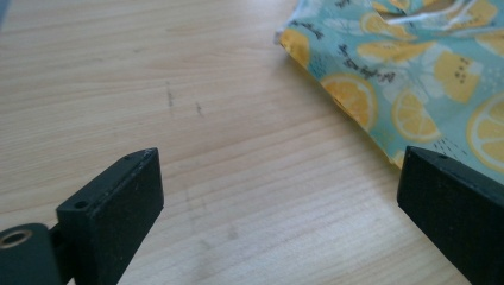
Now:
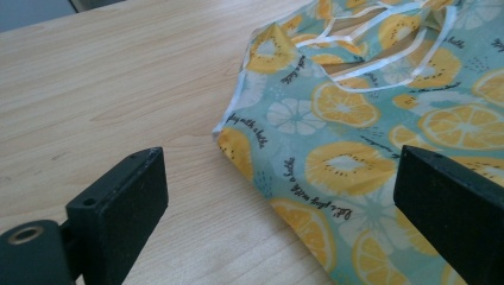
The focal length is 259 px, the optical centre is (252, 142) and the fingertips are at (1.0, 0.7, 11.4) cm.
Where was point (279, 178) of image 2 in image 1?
[334, 56]
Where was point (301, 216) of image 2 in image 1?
[348, 88]
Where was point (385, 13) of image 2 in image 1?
out of view
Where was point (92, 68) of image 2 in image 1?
out of view
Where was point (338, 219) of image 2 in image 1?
[382, 83]
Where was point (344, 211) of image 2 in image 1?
[388, 76]
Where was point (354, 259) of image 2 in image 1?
[393, 113]
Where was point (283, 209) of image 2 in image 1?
[333, 85]
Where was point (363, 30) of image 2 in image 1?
out of view
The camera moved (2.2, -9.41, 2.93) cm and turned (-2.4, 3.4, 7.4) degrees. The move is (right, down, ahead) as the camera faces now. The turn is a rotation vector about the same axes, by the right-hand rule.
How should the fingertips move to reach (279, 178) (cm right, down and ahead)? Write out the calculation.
Same point in image 1: (334, 56)
Lens distortion: small
Corrected for the turn = (334, 56) rotated by (2.4, -3.4, -7.4) degrees = (306, 36)
Parallax in y = 36 - 178 = -142 px
Pixels from centre = 36 - 142 = -106 px
Depth = (focal length · move down - pixels from centre · move ahead) / parallax = (259 · (-9.41) - (-106) · 2.93) / (-142) = (-2437.19 - (-310.58)) / (-142) = -2126.61 / (-142) = 15.0 cm
Right of the camera = (x - centre x) · depth / focal length = (279 - 252) · 15.0 / 259 = 1.6 cm
Down from the camera = (y - centre y) · depth / focal length = (178 - 142) · 15.0 / 259 = 2.1 cm
Offset = (right, down, depth) - fingertips = (1.6, 2.1, 15.0) - (1.0, 0.7, 11.4) = (0.6, 1.4, 3.6) cm
Between the fingers? no
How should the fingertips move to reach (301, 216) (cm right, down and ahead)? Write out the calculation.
Same point in image 1: (348, 88)
Lens distortion: small
Corrected for the turn = (348, 88) rotated by (2.4, -3.4, -7.4) degrees = (324, 67)
Parallax in y = 67 - 216 = -149 px
Pixels from centre = 67 - 142 = -75 px
Depth = (focal length · move down - pixels from centre · move ahead) / parallax = (259 · (-9.41) - (-75) · 2.93) / (-149) = (-2437.19 - (-219.75)) / (-149) = -2217.44 / (-149) = 14.9 cm
Right of the camera = (x - centre x) · depth / focal length = (301 - 252) · 14.9 / 259 = 2.8 cm
Down from the camera = (y - centre y) · depth / focal length = (216 - 142) · 14.9 / 259 = 4.3 cm
Offset = (right, down, depth) - fingertips = (2.8, 4.3, 14.9) - (1.0, 0.7, 11.4) = (1.8, 3.6, 3.5) cm
Between the fingers? no
